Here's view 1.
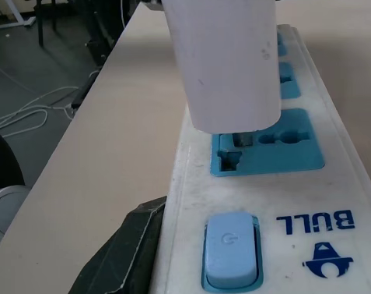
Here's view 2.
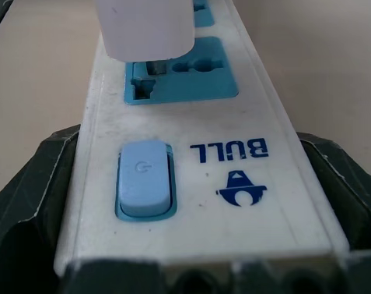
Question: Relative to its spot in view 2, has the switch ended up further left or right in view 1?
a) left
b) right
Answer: b)

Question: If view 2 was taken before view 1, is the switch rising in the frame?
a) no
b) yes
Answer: a)

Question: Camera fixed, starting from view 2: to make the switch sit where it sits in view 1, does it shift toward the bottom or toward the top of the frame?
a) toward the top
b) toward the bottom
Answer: b)

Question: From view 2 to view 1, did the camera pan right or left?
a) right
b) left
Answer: b)

